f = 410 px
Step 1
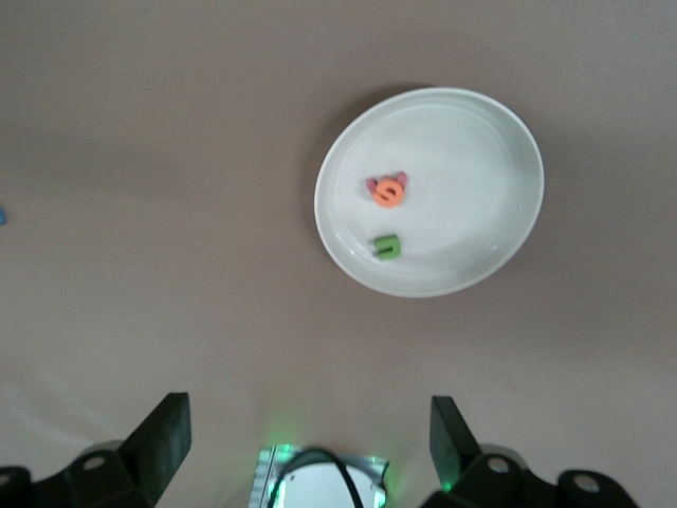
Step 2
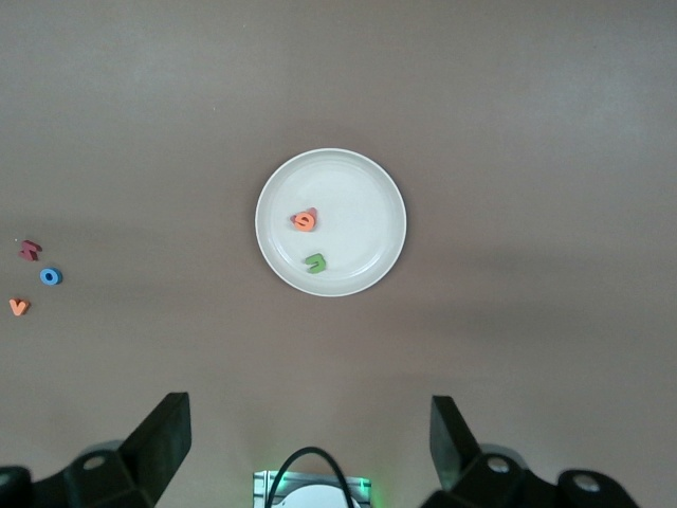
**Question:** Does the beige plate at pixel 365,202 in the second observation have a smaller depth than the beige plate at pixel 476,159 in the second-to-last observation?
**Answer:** no

